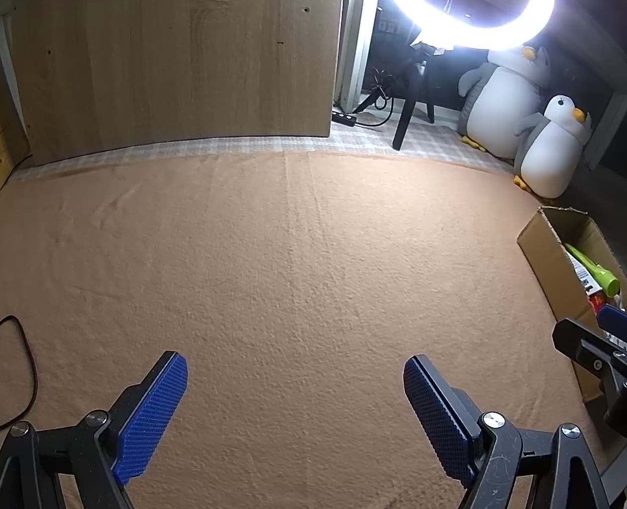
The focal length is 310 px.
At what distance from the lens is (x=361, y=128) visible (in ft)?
1.670

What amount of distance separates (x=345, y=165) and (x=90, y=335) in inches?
14.97

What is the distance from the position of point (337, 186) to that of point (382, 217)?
7.3 cm

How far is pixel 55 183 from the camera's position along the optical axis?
0.350 m

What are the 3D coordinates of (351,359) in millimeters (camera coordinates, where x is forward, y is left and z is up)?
(246, -33, -88)

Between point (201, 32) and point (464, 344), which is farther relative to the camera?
point (201, 32)

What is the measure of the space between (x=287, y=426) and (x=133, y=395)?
0.533 ft

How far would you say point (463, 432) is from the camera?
0.065 m

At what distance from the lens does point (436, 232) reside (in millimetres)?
358

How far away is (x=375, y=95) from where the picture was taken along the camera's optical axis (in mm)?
494

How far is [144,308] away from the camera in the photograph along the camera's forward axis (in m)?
0.251

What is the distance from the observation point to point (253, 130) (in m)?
0.447

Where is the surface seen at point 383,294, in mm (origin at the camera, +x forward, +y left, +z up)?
(291, -69, -39)

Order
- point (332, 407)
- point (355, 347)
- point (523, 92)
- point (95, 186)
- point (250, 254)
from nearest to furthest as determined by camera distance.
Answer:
1. point (332, 407)
2. point (355, 347)
3. point (250, 254)
4. point (95, 186)
5. point (523, 92)

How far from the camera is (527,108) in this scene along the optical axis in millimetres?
423

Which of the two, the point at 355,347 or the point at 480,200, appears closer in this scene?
the point at 355,347

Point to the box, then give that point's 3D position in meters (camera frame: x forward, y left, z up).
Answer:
[542,243], at (0.317, -0.300, 0.018)

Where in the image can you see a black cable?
[12,378]

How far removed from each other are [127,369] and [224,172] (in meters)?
0.272
